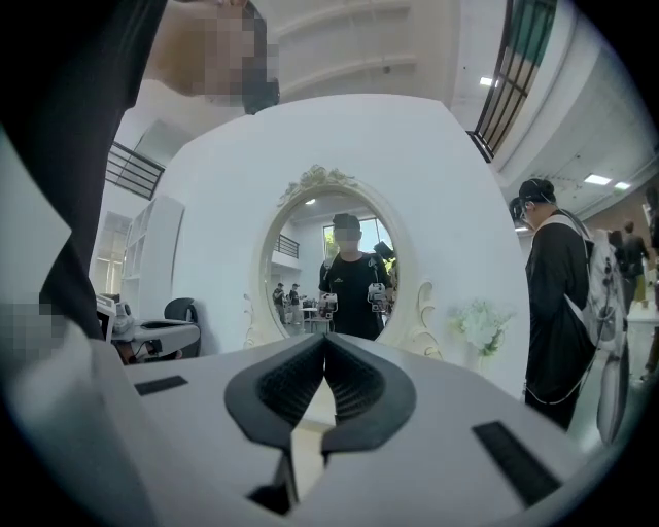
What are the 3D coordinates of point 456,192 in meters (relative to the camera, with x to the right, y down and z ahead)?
(0.422, -0.227, 0.405)

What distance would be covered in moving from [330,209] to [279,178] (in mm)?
281

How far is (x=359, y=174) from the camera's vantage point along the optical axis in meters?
0.495

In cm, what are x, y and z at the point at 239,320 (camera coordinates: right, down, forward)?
(-36.5, 24.2, 56.3)

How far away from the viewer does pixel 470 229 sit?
0.376 meters

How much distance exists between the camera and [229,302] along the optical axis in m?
0.603

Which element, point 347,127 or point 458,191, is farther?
point 347,127

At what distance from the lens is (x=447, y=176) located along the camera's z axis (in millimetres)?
422

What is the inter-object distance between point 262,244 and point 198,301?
0.599 metres

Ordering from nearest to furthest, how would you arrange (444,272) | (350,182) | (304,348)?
(304,348), (444,272), (350,182)

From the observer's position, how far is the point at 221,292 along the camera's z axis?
633 millimetres

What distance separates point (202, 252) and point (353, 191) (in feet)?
2.858

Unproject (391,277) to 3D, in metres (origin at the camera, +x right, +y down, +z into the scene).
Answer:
(0.183, 0.046, 0.434)

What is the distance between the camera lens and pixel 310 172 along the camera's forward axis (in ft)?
1.695

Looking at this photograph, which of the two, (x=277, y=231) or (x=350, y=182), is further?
(x=277, y=231)

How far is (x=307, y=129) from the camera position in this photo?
0.633 m

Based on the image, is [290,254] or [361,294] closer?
[361,294]

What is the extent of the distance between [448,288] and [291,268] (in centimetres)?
50.8

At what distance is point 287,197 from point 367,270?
390 millimetres

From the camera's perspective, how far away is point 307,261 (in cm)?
55.0

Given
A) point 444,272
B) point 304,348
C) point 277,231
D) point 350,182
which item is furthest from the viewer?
point 277,231

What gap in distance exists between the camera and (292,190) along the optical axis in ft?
1.780

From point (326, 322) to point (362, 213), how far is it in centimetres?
38.2
